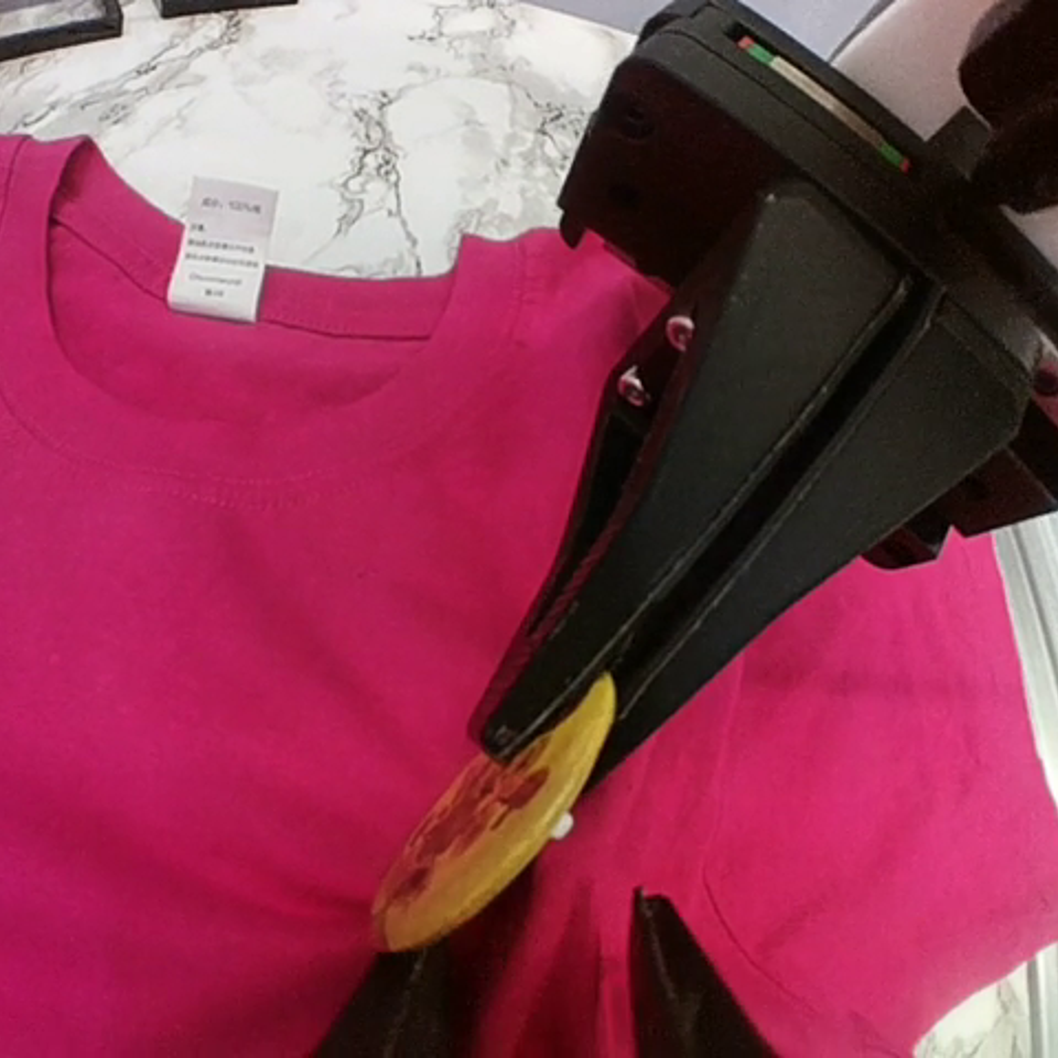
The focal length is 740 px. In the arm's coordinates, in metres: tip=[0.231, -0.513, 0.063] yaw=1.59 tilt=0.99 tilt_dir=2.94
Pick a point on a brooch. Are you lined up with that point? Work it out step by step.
Brooch: at (477, 834)
Where the gripper would land if lowered straight down: (477, 932)
Gap right in the image ≈ -0.012 m
Gap up in the image ≈ 0.012 m
Image right, in the arm's axes = (cos(yaw), sin(yaw)) = (cos(1.59), sin(1.59)) = (-0.019, 1.000)
Image up, in the arm's axes = (-sin(yaw), cos(yaw)) = (-1.000, -0.019)
Move = gap right · image right + gap up · image up = -0.012 · (-0.019, 1.000) + 0.012 · (-1.000, -0.019) = (-0.012, -0.012) m
Goal = tip + move = (0.231, -0.513) + (-0.012, -0.012) = (0.219, -0.525) m
Distance to move = √((-0.012)² + (-0.012)²) = 0.017 m
Lined up (within 0.02 m)? 0.017 < 0.02, so yes
